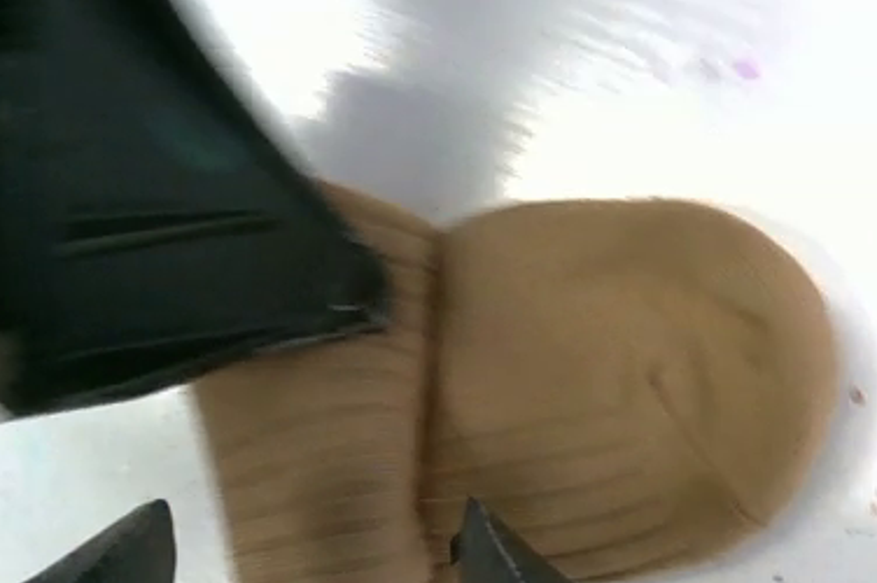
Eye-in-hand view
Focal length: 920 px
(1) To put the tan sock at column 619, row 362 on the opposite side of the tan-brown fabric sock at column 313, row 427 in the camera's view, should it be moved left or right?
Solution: left
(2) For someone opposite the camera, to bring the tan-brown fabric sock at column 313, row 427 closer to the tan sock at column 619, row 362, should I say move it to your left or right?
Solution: left
